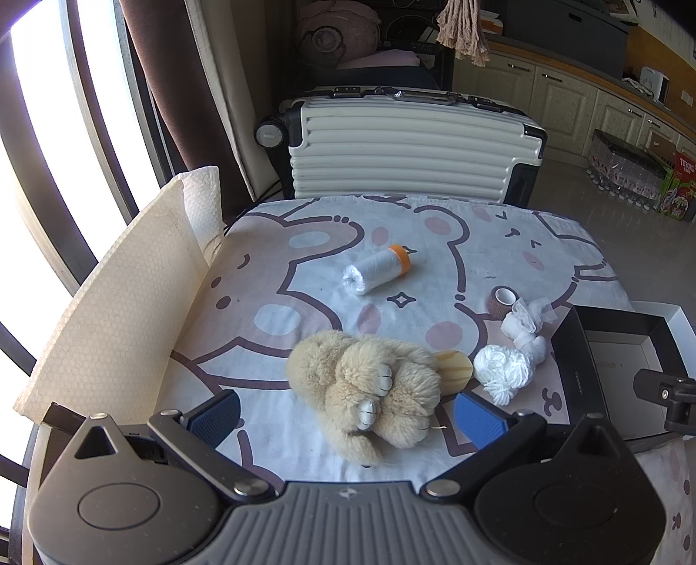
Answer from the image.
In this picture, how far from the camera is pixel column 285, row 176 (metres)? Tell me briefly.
Pixel column 285, row 176 sits 0.620 m from the camera.
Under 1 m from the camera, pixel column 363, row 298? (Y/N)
Y.
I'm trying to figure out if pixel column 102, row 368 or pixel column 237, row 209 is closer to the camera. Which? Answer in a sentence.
Comparing pixel column 102, row 368 and pixel column 237, row 209, the smaller distance from the camera belongs to pixel column 102, row 368.
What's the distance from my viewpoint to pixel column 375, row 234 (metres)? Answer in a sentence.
Pixel column 375, row 234 appears at a camera distance of 0.513 m.
